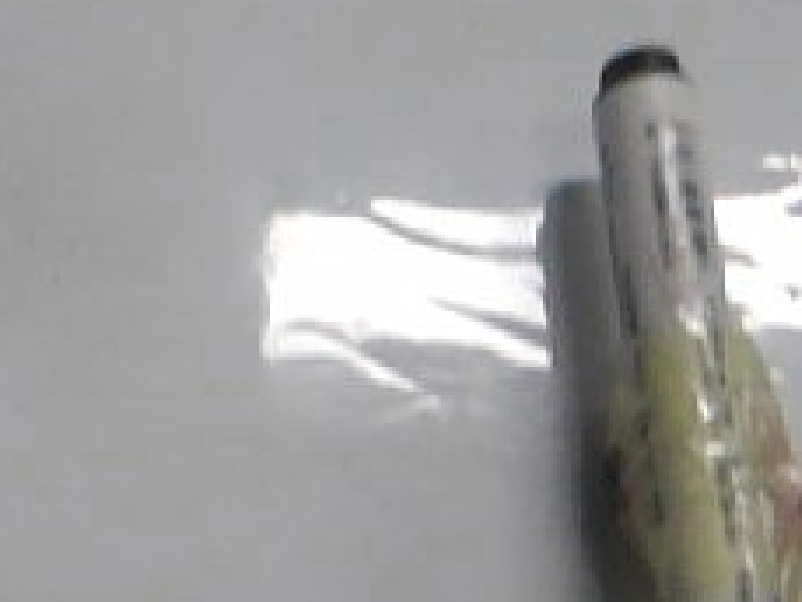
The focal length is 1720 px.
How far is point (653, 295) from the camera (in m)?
0.265
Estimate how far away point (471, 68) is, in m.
0.308
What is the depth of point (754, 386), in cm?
26.3
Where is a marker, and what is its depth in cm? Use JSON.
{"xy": [702, 463], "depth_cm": 25.2}
